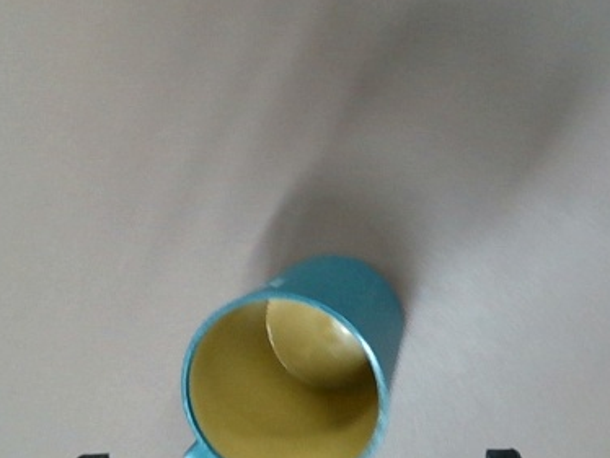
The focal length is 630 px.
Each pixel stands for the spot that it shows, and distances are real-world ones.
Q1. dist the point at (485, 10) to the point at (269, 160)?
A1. Close to 12.6 cm.

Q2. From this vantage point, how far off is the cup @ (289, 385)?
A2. It's about 31.9 cm away.

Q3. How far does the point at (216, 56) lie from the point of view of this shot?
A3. Approximately 32.1 cm.

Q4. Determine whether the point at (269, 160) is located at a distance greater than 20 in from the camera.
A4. No.

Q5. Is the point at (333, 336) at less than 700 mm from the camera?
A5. Yes.

